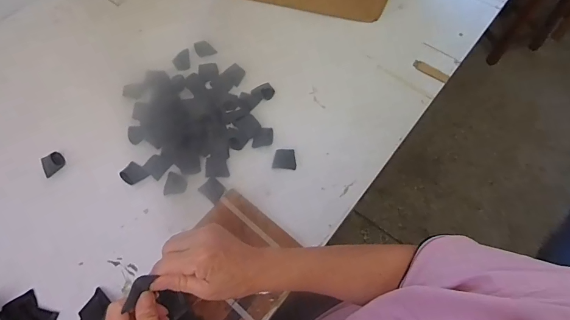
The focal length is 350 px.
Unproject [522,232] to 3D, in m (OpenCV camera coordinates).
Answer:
(0.909, 0.278, 1.329)

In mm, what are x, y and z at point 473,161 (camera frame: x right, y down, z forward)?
(827, 7, 1526)

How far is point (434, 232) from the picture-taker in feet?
4.497

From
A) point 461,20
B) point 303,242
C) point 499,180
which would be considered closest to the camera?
point 303,242

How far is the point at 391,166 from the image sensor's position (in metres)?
1.440

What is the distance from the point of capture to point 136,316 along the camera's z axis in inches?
13.53

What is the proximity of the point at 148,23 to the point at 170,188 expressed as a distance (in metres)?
0.406

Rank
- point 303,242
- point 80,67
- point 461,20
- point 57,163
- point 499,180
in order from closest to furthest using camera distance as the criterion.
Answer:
point 303,242, point 57,163, point 80,67, point 461,20, point 499,180

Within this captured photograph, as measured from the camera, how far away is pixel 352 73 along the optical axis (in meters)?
0.725

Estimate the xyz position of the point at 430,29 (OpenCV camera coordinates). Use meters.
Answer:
(0.329, -0.296, 0.788)

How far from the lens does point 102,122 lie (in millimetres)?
686

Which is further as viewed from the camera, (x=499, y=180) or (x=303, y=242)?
(x=499, y=180)

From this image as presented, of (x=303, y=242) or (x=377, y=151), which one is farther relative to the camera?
(x=377, y=151)

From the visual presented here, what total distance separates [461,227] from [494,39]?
92.8cm

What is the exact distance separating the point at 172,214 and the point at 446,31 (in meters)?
0.708

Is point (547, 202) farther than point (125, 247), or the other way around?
point (547, 202)

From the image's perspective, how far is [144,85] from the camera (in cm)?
69.4

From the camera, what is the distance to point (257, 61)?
73.4 cm

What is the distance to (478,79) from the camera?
159.7cm

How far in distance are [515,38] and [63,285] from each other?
2056 mm

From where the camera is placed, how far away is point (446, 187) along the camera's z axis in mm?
1413

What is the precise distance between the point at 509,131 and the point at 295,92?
1265 mm

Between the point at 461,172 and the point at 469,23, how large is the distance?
2.598ft
